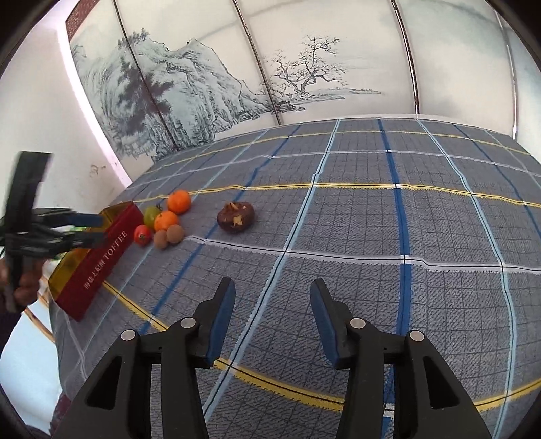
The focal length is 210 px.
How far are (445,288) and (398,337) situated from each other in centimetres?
8.6

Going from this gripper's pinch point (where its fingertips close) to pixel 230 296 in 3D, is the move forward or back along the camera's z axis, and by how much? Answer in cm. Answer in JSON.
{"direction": "back", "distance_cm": 2.3}

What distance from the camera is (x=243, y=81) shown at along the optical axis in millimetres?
607

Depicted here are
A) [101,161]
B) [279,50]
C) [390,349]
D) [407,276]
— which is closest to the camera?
[390,349]

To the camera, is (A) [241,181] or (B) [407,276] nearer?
(B) [407,276]

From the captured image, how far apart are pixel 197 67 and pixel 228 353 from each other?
0.869 m

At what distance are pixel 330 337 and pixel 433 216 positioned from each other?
0.556 ft

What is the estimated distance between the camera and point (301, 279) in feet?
0.530

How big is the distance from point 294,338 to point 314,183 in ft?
0.638

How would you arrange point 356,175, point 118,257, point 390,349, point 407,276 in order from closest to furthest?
point 390,349
point 407,276
point 356,175
point 118,257

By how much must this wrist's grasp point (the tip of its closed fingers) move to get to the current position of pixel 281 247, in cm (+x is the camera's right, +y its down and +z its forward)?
(0.8, -1.9, 6.6)

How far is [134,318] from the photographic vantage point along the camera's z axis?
17.4 centimetres

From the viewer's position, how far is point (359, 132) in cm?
36.5

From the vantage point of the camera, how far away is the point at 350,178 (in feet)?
0.817

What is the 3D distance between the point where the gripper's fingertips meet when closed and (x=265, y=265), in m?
0.054

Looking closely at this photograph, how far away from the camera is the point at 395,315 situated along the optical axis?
0.368 ft

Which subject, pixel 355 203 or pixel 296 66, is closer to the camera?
pixel 355 203

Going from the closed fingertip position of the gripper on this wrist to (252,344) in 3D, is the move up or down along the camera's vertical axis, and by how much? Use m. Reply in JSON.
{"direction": "down", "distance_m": 0.045}

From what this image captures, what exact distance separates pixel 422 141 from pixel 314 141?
0.703 ft

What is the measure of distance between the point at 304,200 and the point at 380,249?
111 millimetres

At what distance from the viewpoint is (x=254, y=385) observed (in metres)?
0.106

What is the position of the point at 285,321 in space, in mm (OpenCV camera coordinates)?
(10, 66, 138)

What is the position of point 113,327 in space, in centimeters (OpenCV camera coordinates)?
(-18.3, 11.4, 17.0)

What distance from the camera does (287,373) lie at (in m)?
0.108

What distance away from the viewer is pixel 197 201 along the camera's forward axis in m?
0.328

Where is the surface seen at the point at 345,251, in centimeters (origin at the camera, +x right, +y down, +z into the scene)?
(6.3, 1.9, 16.9)

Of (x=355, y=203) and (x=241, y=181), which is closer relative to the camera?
(x=355, y=203)
